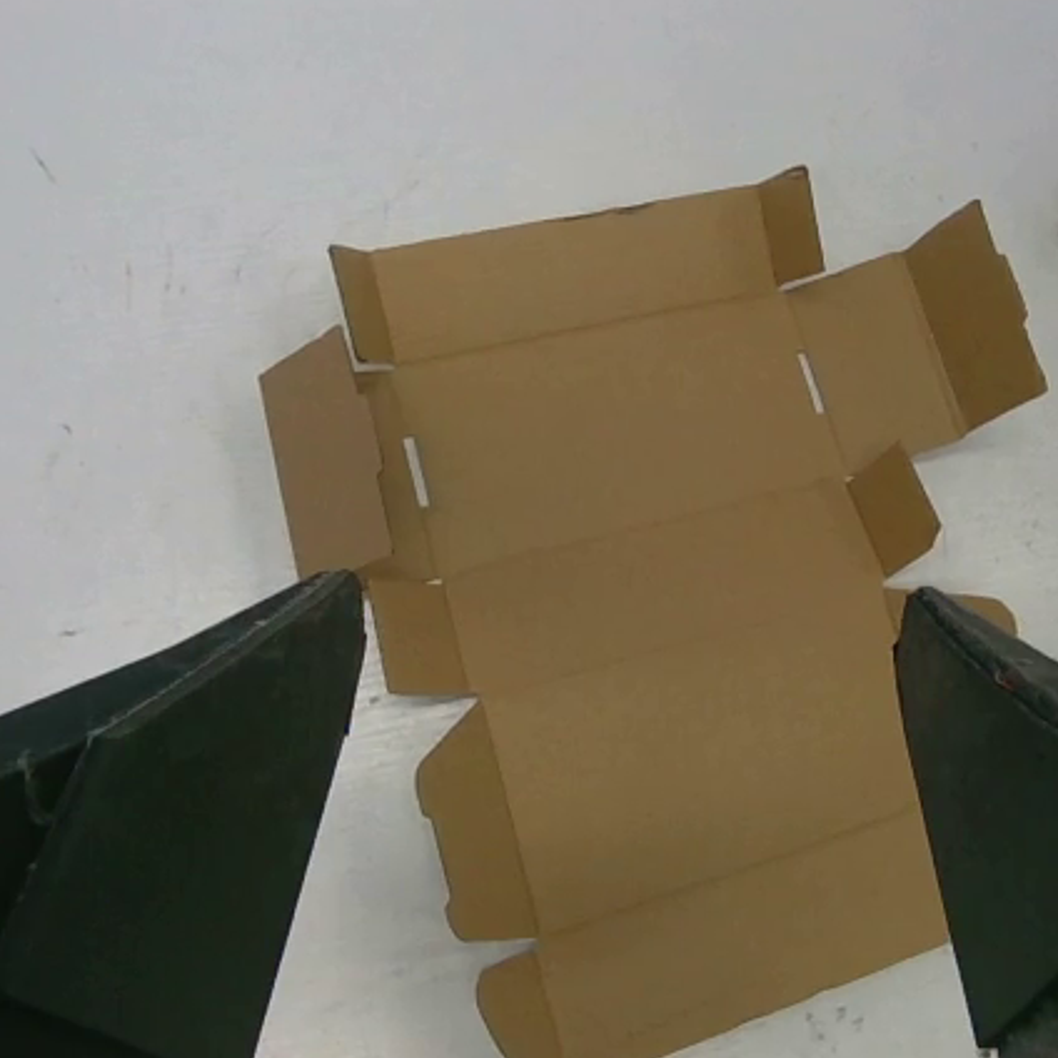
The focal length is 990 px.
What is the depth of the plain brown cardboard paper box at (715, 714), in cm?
40.2
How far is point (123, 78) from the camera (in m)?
0.418
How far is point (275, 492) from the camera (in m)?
0.384
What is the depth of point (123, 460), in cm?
37.7
